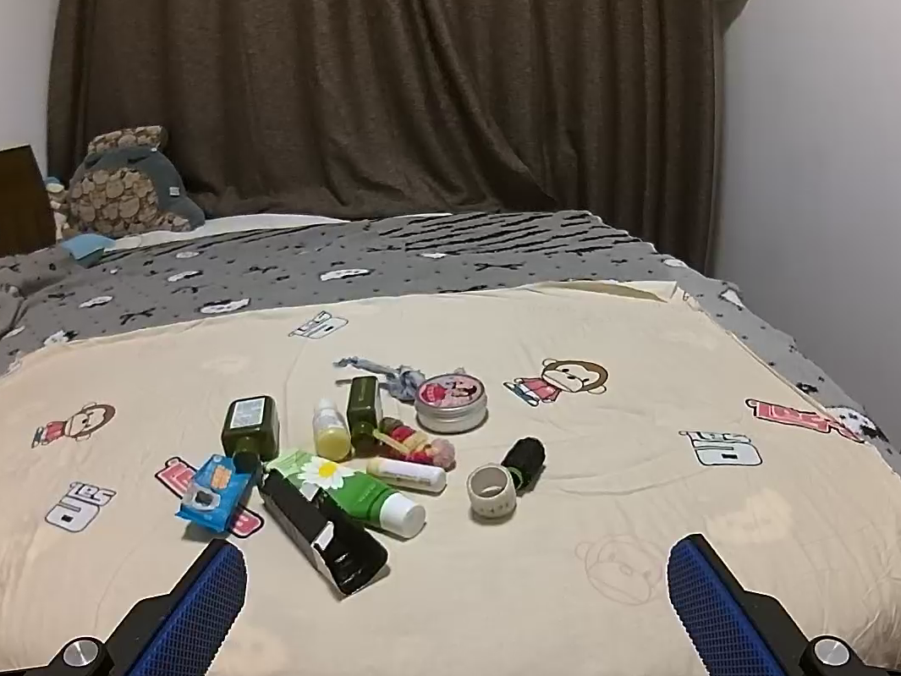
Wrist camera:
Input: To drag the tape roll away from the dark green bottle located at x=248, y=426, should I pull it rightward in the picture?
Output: yes
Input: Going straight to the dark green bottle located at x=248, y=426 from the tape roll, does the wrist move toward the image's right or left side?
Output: left
